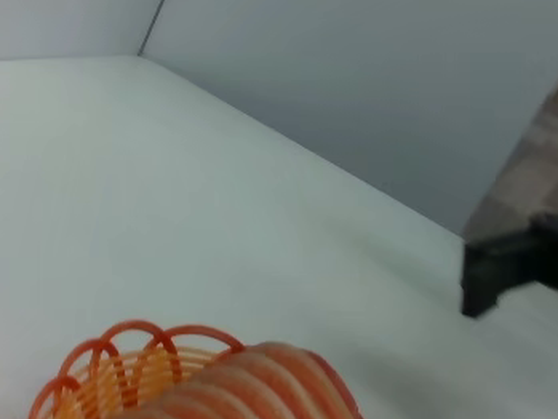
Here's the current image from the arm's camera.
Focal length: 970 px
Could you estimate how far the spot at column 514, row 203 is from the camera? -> 363.8 cm
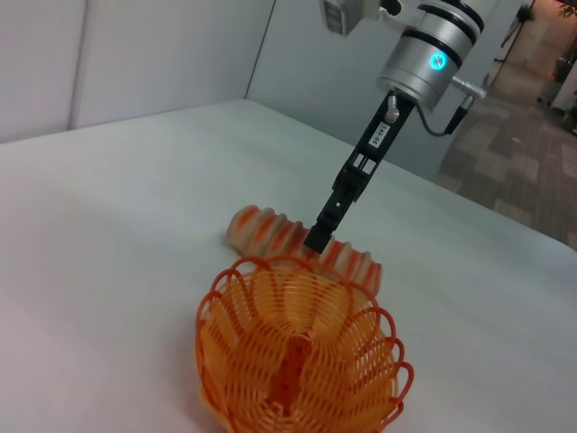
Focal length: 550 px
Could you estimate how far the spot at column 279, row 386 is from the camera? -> 33.8 cm
